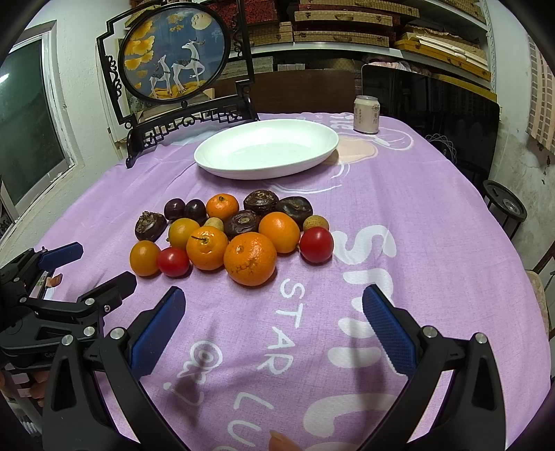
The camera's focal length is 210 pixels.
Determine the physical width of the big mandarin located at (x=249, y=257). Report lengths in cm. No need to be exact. 4 centimetres
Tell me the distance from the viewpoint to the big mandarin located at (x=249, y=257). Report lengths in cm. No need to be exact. 16 centimetres
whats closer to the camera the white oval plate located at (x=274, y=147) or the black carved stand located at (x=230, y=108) The white oval plate
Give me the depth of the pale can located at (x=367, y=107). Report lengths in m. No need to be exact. 0.40 metres
